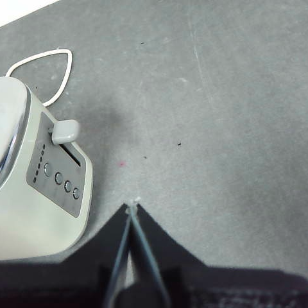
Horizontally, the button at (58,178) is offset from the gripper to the left.
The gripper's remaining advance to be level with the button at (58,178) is 6.5 in.
